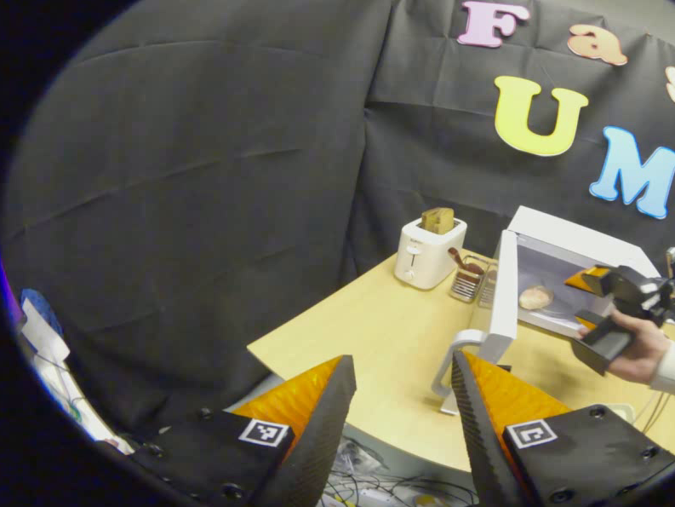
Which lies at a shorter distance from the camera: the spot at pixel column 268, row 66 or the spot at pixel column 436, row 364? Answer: spot at pixel column 436, row 364
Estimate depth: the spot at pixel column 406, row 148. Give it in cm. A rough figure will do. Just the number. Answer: 99
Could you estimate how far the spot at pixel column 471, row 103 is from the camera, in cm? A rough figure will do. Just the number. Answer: 77
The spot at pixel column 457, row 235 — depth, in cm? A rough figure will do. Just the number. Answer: 72
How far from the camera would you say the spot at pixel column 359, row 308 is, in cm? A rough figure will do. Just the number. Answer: 66
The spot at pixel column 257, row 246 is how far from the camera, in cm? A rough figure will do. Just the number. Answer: 90
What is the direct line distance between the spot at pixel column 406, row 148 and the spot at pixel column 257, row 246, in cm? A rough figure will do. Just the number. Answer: 71
